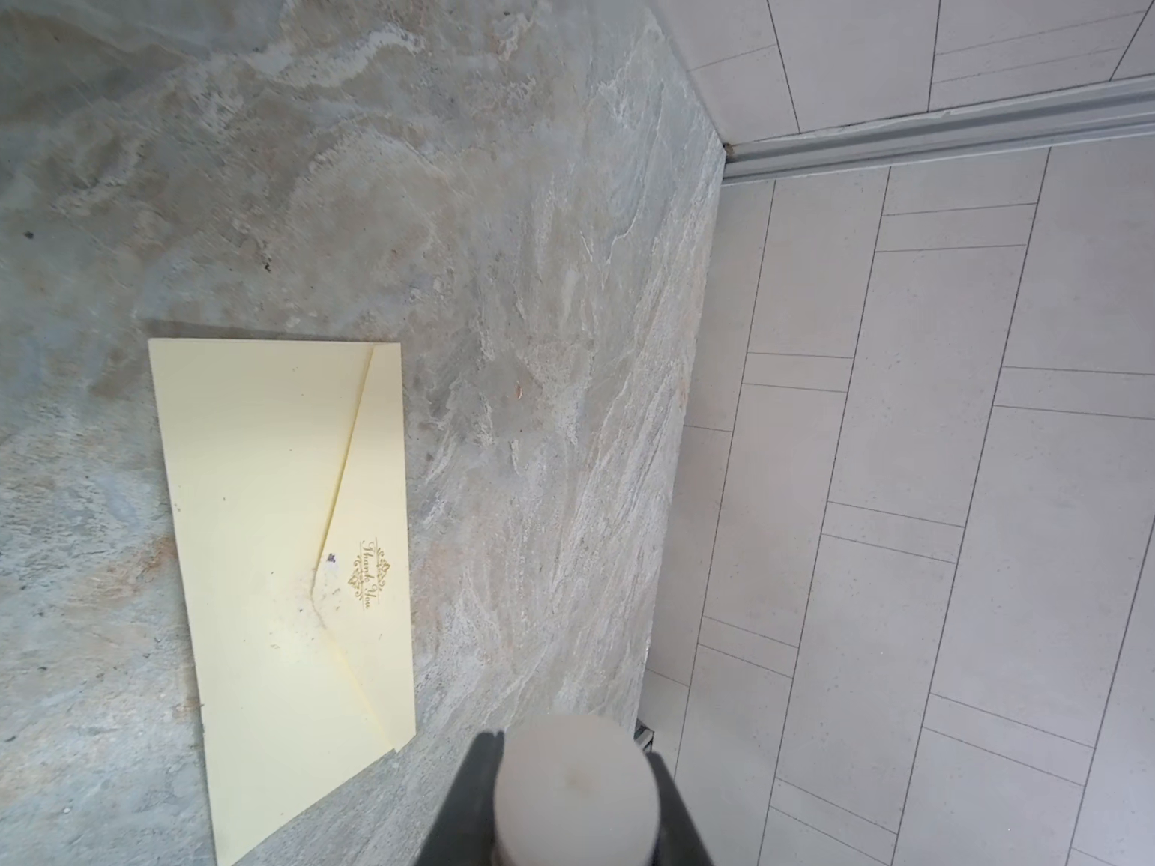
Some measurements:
The camera's distance to the cream envelope comes out to 21 centimeters.
A ruler laid along the cream envelope would read about 22 centimeters.
The physical width of the cream envelope comes out to 11 centimeters.
The photo places the white cylinder at a depth of 7 centimeters.
